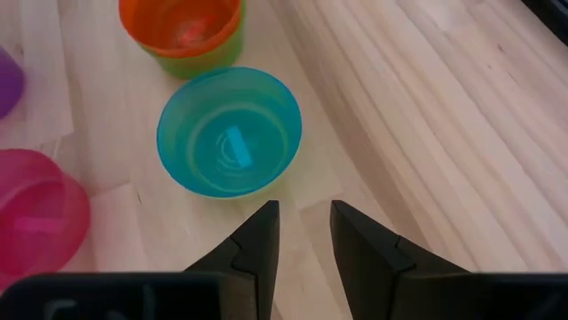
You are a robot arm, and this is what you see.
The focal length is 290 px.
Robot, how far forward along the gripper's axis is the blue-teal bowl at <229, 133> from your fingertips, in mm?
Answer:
176
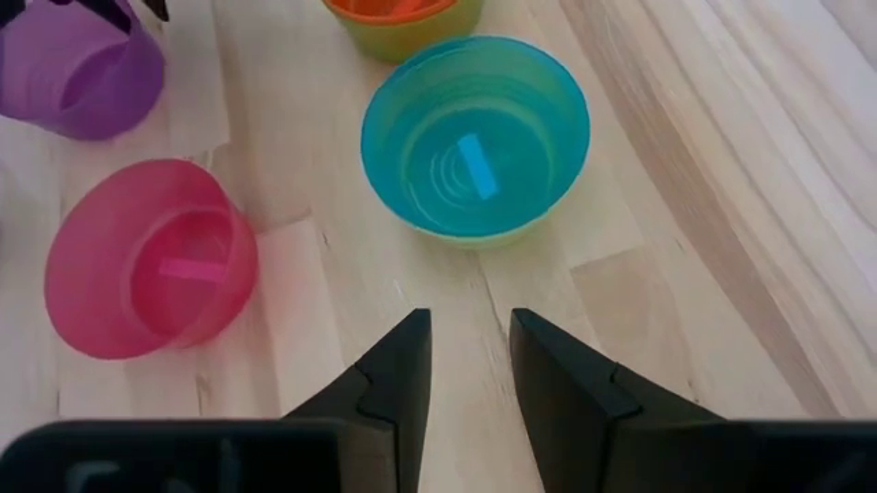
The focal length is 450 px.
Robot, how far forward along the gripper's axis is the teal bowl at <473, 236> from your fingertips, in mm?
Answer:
111
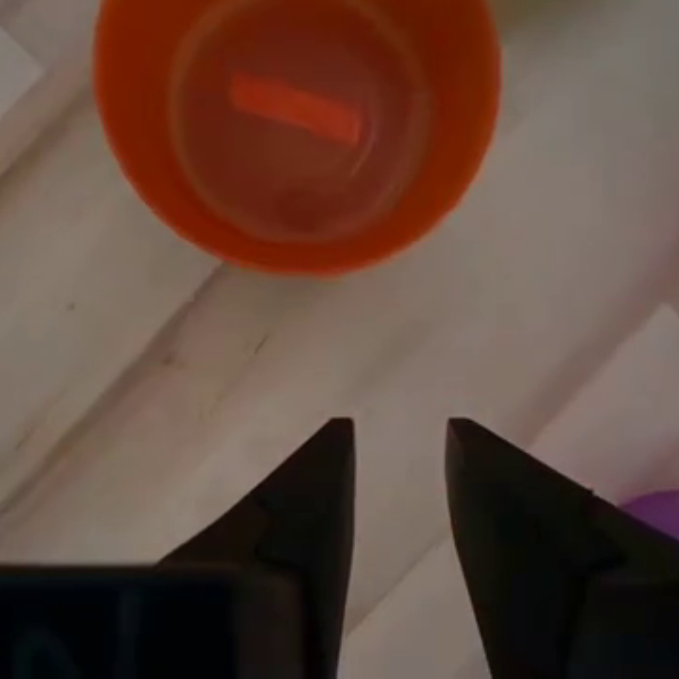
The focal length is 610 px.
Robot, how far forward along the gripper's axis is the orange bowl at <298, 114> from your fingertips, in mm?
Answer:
142
